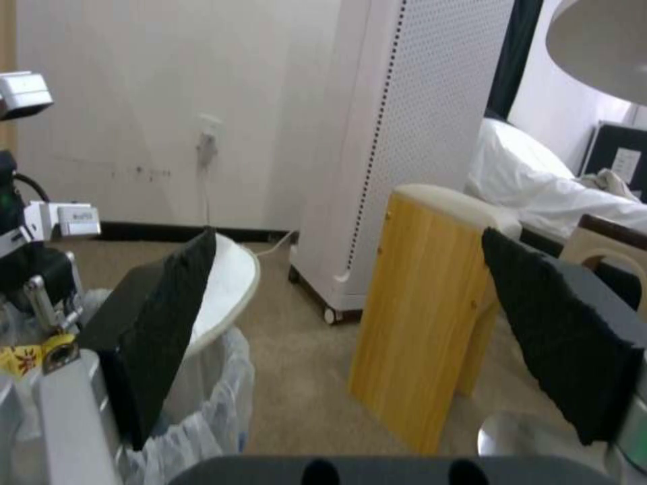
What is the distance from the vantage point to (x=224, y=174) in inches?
50.88

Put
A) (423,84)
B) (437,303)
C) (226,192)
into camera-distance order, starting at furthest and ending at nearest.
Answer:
(226,192) → (423,84) → (437,303)

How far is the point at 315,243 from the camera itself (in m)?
1.124

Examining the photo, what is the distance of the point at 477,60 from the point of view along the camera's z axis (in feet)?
3.455

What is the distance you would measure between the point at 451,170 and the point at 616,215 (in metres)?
0.829

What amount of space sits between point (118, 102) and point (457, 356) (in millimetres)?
1135

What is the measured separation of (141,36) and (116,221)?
473 mm

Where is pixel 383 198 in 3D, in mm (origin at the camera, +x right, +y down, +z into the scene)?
(182, -100, 1007)

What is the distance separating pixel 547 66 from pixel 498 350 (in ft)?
6.362

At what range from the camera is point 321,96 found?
4.812ft

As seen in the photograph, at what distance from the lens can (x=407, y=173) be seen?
1.030m

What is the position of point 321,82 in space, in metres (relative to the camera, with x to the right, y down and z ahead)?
(-0.012, -0.528, 1.447)

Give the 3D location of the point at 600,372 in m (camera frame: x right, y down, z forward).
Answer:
(0.063, 0.023, 0.074)

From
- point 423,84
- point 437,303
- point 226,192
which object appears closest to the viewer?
point 437,303

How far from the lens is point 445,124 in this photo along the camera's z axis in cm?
106.5

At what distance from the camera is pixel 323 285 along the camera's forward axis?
108.3 centimetres

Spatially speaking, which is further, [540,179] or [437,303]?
[540,179]

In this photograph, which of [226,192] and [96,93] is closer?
[96,93]

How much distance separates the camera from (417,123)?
0.992 meters

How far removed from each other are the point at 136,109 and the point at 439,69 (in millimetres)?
975

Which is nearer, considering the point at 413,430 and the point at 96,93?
the point at 413,430

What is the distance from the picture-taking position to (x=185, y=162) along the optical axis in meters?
1.200

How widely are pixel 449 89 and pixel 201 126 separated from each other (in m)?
0.860
